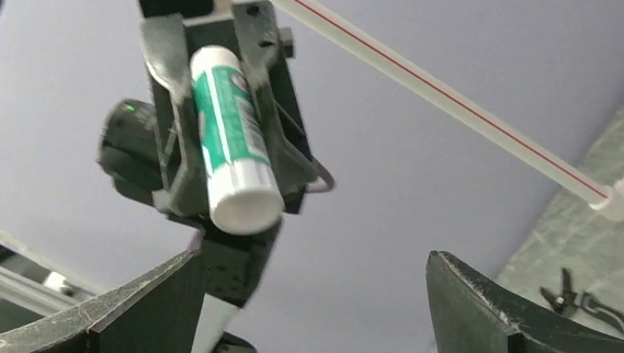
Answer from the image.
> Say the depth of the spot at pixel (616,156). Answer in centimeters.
64.8 cm
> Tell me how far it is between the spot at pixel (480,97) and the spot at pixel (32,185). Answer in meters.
0.736 m
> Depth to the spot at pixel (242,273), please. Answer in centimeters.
35.3 cm
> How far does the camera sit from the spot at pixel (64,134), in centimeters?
78.2 cm
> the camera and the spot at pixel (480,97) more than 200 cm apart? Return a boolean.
False
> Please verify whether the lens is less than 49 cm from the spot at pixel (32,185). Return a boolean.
False
